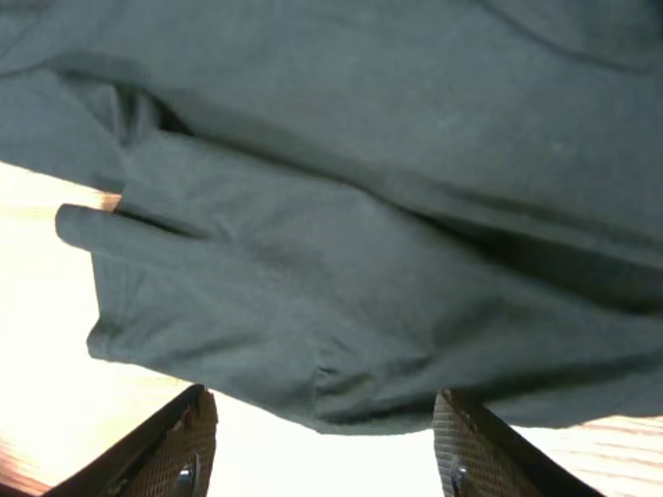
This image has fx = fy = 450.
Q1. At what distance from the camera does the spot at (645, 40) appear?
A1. 18.1 cm.

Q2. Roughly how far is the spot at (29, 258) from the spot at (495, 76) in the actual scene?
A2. 35.7 cm.

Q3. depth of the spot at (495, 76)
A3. 20.4 cm.

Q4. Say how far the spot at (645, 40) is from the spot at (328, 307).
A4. 19.5 cm.

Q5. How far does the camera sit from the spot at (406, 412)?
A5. 26.0 cm.

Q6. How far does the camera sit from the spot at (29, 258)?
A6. 34.9 cm.

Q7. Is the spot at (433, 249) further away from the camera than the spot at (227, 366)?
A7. No.

